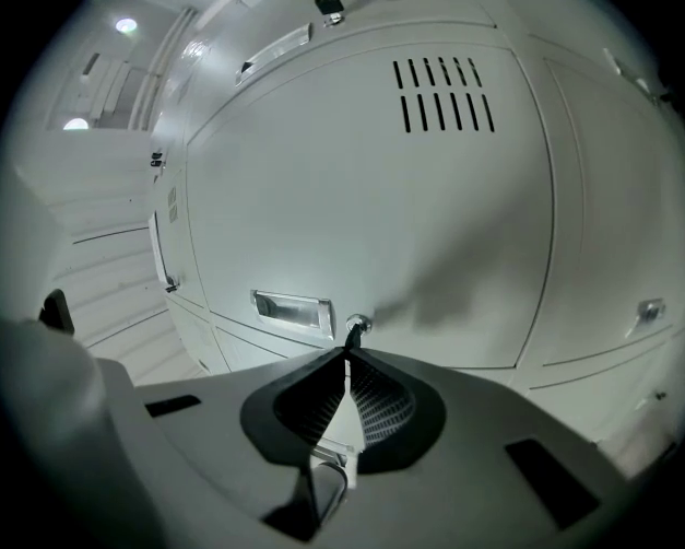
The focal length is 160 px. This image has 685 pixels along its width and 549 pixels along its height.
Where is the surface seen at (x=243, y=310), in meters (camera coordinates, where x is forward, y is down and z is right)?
(0.200, 0.048, -0.132)

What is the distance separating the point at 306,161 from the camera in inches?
4.41

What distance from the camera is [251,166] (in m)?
0.133

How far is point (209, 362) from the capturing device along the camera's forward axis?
1.245ft

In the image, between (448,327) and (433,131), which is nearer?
(433,131)

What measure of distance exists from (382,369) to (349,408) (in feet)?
0.538

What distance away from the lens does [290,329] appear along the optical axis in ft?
0.563

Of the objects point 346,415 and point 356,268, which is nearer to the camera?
point 356,268

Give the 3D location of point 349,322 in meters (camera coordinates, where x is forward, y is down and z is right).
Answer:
(0.137, 0.040, 0.005)

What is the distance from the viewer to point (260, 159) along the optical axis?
12.7cm

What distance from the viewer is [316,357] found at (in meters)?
0.095

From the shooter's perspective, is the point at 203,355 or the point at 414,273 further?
the point at 203,355

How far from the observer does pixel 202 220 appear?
19.0 centimetres

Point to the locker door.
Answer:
[433,215]

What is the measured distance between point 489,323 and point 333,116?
19.1 centimetres

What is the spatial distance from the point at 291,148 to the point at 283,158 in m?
0.011

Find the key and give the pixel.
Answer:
(351, 336)

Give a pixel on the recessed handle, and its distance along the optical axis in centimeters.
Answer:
[292,310], 16.1 centimeters

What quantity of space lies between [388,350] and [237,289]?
0.618ft

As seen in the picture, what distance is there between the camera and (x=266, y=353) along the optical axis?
21.1 cm
